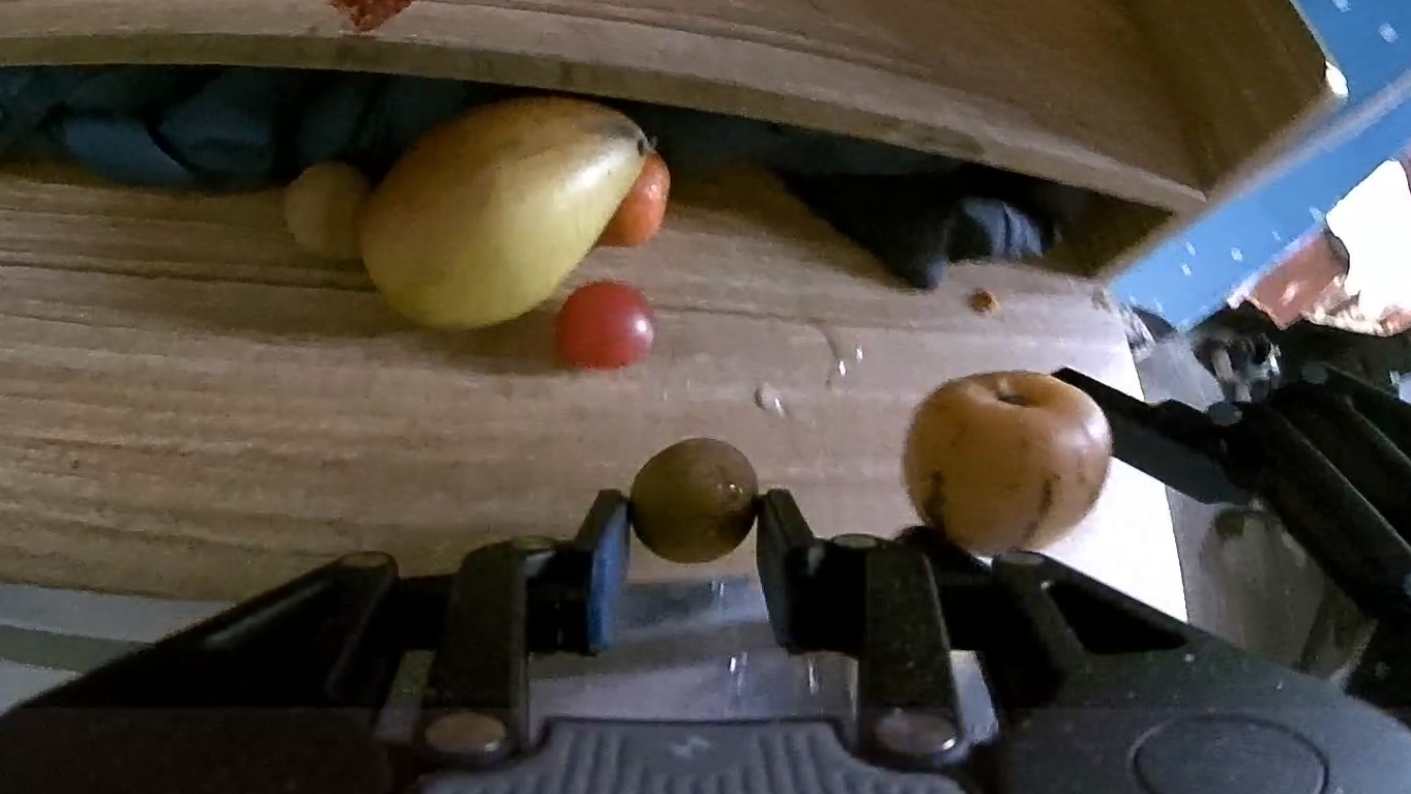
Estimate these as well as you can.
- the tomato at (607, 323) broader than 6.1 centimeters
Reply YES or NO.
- NO
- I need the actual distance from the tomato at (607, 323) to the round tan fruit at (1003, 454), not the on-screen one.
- 101 millimeters
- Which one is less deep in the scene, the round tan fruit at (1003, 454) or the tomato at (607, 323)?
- the round tan fruit
